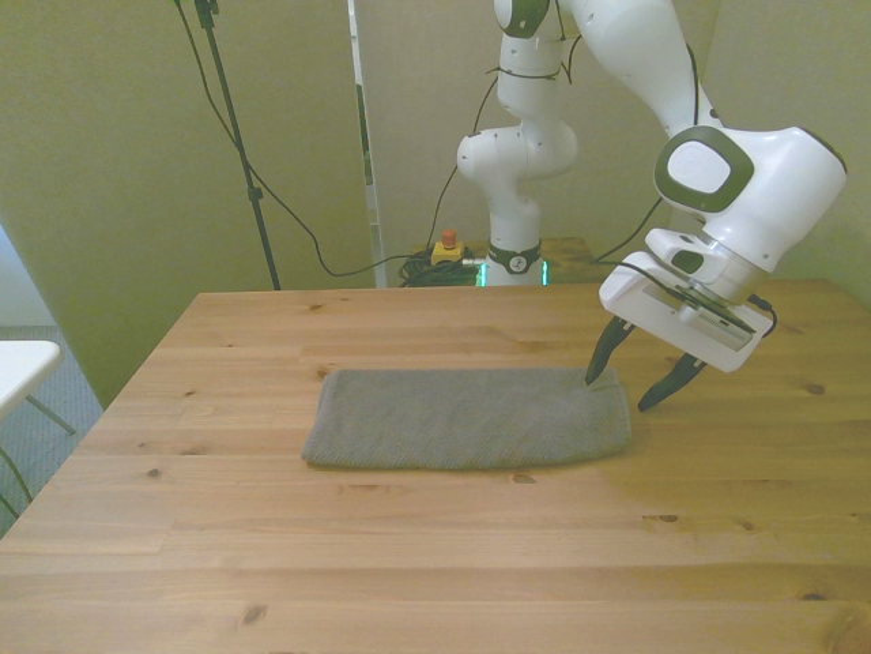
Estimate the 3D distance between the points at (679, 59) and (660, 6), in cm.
7.1
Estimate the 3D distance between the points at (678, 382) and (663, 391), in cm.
2.1
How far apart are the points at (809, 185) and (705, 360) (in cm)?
22.2
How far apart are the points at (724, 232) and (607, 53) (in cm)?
28.4
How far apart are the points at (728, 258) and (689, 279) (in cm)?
4.4
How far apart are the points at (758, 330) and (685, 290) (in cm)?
10.6
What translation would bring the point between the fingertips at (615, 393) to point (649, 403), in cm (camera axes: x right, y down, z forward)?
4.1, 1.3, -0.8
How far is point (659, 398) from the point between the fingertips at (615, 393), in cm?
5.3
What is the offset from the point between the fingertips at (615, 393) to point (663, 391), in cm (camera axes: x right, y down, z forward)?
5.4, -0.4, -1.7
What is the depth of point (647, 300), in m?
0.61
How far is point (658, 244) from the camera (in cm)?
58.4
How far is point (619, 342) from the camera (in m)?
0.65
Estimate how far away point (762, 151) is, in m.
0.55
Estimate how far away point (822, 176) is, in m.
0.52
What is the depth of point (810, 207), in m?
0.53
